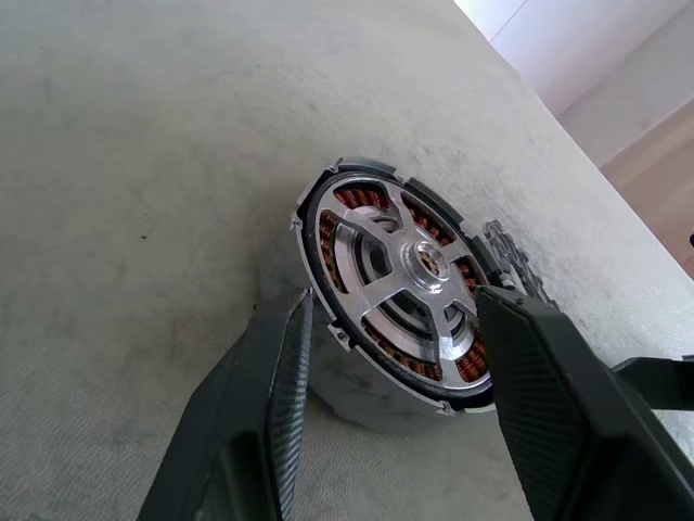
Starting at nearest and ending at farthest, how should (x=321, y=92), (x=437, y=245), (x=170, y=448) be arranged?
(x=170, y=448)
(x=437, y=245)
(x=321, y=92)

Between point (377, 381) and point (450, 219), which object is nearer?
point (377, 381)

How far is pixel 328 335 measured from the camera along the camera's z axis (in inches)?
3.36

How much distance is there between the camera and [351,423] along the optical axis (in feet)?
0.361

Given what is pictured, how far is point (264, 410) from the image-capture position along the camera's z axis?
2.45 inches

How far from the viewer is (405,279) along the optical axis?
11.8 cm

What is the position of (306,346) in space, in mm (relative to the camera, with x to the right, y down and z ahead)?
(-9, 17, 88)

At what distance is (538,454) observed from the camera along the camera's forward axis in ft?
0.229

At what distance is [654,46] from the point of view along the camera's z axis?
1.023m

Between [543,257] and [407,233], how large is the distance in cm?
15.3

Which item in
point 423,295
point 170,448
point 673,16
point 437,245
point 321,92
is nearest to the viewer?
point 170,448

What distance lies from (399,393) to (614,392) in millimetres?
40

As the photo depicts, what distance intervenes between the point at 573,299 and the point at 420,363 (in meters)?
0.179

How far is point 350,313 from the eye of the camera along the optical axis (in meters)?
0.092

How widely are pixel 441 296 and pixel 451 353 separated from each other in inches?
0.74

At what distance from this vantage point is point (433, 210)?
0.156 meters

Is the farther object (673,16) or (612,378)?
(673,16)

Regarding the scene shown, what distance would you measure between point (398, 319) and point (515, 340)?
0.036 meters

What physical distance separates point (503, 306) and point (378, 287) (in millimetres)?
31

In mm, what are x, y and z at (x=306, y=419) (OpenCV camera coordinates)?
(-10, 36, 98)

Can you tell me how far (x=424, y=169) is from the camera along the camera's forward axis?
21.8cm

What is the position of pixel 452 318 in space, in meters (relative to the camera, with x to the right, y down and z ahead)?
(0.030, 0.016, 0.123)

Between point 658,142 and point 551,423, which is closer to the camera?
point 551,423
